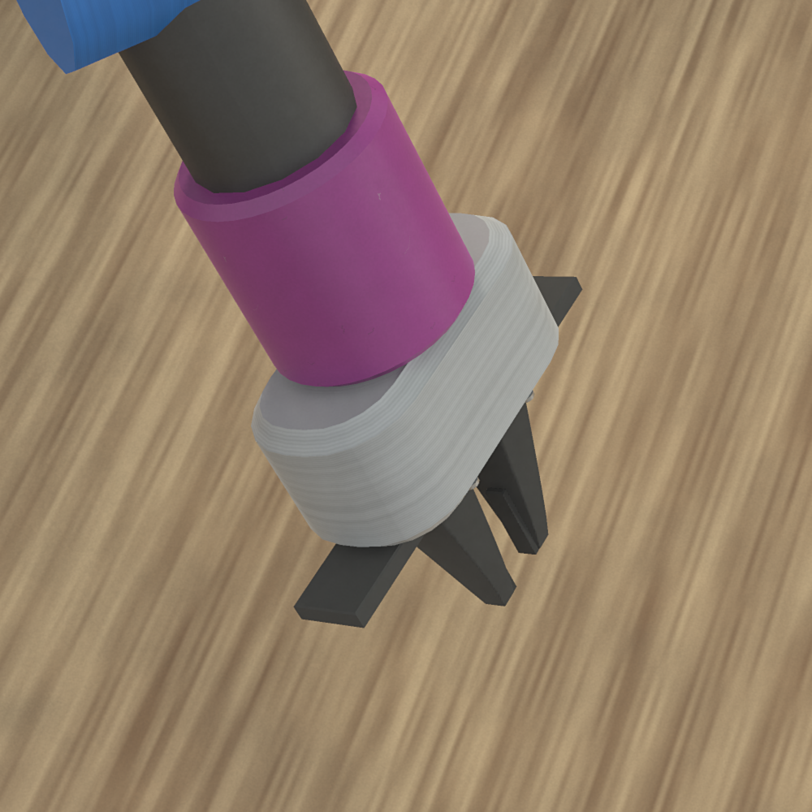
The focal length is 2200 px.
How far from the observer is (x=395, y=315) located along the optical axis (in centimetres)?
55.9

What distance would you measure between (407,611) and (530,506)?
0.107 m

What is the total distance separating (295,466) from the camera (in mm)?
573

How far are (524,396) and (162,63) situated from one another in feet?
0.477

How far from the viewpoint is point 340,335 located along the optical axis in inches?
22.02

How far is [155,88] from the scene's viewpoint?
20.83 inches

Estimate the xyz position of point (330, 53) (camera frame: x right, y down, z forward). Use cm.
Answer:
(-1.9, -8.7, 54.4)

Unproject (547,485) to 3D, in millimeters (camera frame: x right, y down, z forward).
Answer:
(49, 28, 757)

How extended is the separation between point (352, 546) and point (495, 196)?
0.826ft

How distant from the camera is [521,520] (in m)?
0.645

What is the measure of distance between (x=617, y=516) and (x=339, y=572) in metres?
0.185

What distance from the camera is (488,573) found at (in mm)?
627

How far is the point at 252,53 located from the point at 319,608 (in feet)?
0.497

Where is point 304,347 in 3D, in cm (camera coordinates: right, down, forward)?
(-2.6, -1.5, 56.5)

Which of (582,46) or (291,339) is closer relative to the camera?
(291,339)

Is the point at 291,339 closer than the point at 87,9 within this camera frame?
No

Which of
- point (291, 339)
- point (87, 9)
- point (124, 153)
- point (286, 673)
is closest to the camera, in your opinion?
point (87, 9)

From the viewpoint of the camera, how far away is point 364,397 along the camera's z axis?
567 millimetres

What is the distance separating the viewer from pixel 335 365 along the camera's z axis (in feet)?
1.858

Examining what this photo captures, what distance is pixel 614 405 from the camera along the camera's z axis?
2.534ft

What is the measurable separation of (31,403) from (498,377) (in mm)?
237

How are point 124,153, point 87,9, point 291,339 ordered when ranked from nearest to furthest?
point 87,9
point 291,339
point 124,153
